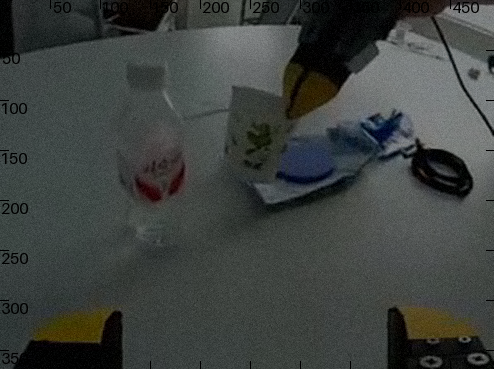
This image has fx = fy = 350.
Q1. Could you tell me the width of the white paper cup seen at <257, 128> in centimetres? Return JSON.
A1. {"estimate_cm": 5.8}

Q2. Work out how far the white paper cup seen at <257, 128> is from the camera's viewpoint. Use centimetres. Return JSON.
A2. {"estimate_cm": 30.9}

